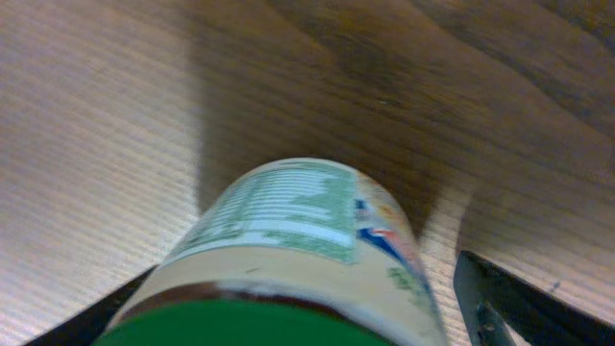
[request] Along the viewing direction, how far away is point x=350, y=129? No need to be exact.
[reply] ~0.09 metres.
[request] What's the camera depth reading for point x=285, y=275? No need to be exact.
[reply] ~0.05 metres.
[request] What's the camera depth reading for point x=93, y=156? No need to be exact.
[reply] ~0.11 metres.
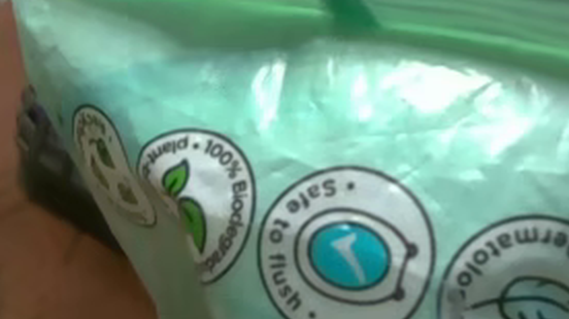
[request] Along the viewing direction, how far away is point x=29, y=303? No need to be exact.
[reply] ~0.50 metres.
[request] What's the camera depth reading for point x=487, y=9? No need to be exact.
[reply] ~0.07 metres.
[request] What's the camera depth reading for point x=42, y=217? No need to be exact.
[reply] ~0.59 metres.
